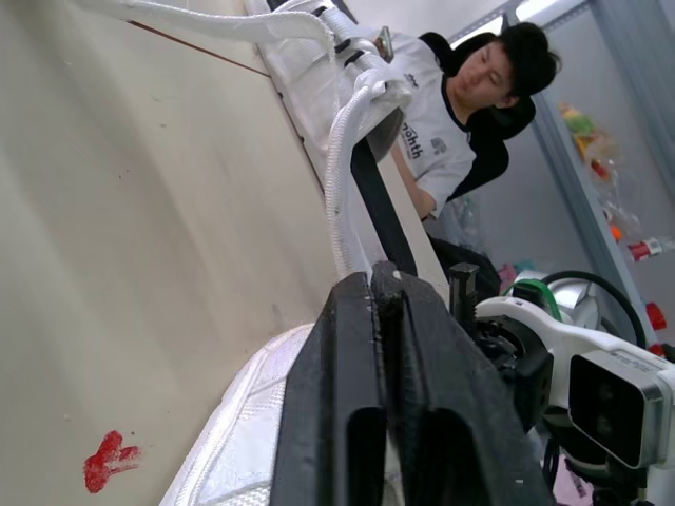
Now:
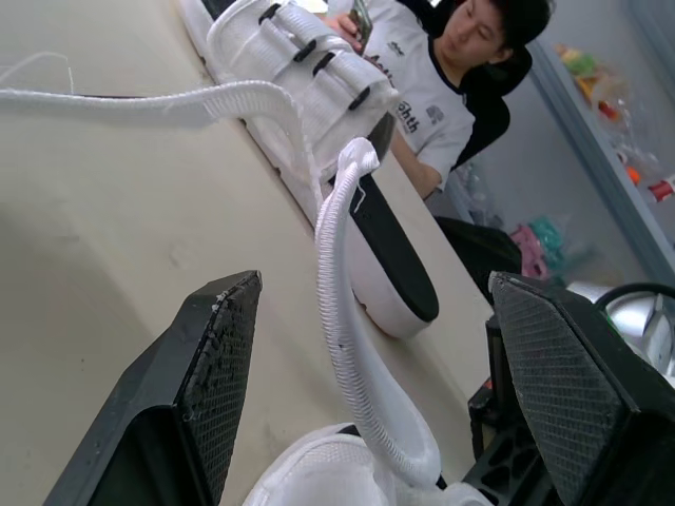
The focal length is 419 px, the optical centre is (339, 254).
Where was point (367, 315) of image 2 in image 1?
hidden
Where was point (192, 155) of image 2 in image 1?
[242, 105]
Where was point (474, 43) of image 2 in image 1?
[484, 87]
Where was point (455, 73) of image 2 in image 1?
[463, 111]
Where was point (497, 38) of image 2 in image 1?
[505, 85]
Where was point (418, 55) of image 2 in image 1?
[430, 89]
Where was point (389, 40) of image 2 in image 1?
[407, 72]
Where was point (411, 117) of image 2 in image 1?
[416, 144]
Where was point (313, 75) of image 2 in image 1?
[344, 66]
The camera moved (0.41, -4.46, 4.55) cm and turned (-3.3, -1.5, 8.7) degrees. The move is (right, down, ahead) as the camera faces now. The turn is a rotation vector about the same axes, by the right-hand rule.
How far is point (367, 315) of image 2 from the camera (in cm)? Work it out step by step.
Match in image 1: hidden, so can't triangulate
Estimated depth ≈ 25.2 cm
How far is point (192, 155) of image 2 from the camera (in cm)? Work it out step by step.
Match in image 1: (242, 105)
Lens distortion: small
Corrected for the turn = (242, 105) rotated by (3.3, 1.5, -8.7) degrees = (228, 94)
Parallax in y = 94 − 155 = -61 px
Pixels from centre = 94 − 254 = -160 px
Depth = (focal length × move down − pixels from centre × move ahead) ÷ parallax = (419 × (-4.46) − (-160) × 4.55) ÷ (-61) = (-1868.74 − (-728)) ÷ (-61) = -1140.74 ÷ (-61) = 18.7 cm
